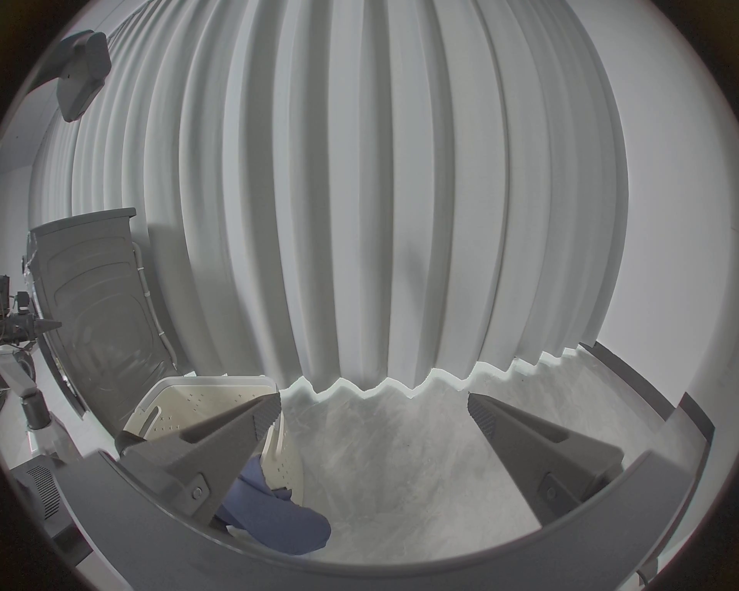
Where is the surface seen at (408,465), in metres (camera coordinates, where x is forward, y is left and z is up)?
(0.509, -0.121, -0.538)

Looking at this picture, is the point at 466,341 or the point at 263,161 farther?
the point at 466,341

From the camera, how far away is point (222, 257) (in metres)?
0.642

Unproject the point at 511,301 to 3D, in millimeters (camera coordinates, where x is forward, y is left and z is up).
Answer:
(732, -589, -25)

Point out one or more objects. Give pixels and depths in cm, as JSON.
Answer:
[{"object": "curtain", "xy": [369, 216], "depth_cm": 57.4}]

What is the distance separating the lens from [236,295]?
0.714 metres

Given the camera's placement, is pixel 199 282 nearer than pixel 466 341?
Yes

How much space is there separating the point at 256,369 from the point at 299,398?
0.256 meters

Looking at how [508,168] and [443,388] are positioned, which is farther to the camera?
[443,388]

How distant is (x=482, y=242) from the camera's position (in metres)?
0.627

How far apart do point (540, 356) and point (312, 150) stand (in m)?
1.416

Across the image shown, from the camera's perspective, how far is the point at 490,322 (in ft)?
2.621

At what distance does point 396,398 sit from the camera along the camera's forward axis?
0.787m

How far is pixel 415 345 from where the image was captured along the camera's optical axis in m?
0.729

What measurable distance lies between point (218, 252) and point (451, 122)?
0.941m

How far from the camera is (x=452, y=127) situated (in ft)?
1.729

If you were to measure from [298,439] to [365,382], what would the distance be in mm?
342

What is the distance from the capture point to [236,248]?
62.0 cm
